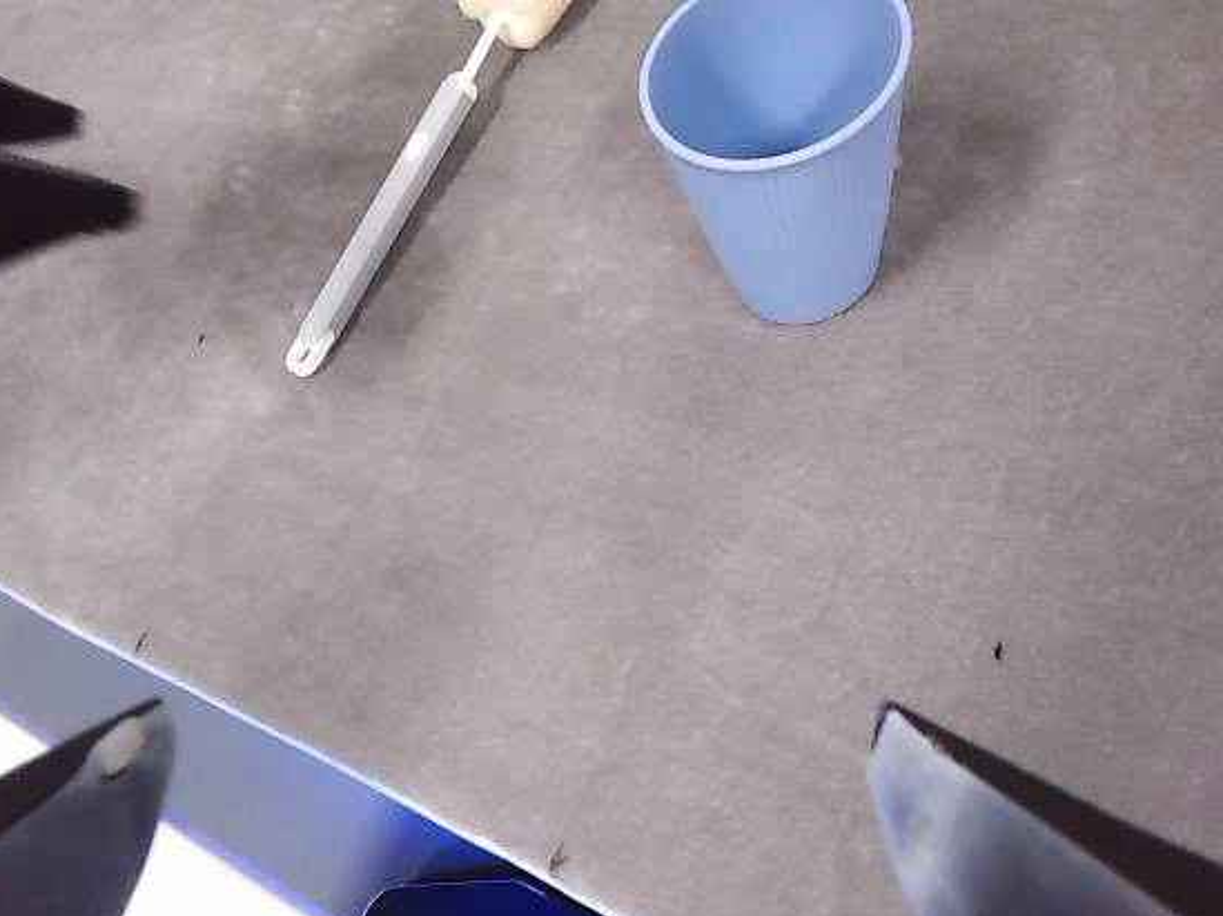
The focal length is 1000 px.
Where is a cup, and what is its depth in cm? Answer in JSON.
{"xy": [769, 99], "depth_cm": 36.1}
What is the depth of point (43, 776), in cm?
10.4
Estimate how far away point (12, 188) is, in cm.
34.1
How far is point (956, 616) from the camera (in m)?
0.335
